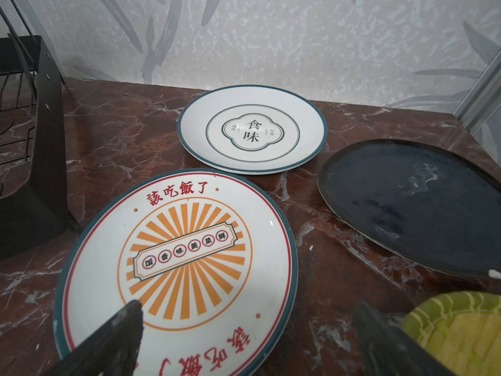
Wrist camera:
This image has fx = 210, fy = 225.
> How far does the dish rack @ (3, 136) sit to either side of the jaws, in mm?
Left: 341 mm.
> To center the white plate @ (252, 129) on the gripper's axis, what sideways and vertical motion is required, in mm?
Right: 6 mm, up: 22 mm.
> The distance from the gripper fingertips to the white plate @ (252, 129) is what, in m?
0.250 m.
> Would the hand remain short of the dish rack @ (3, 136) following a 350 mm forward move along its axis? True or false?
False.
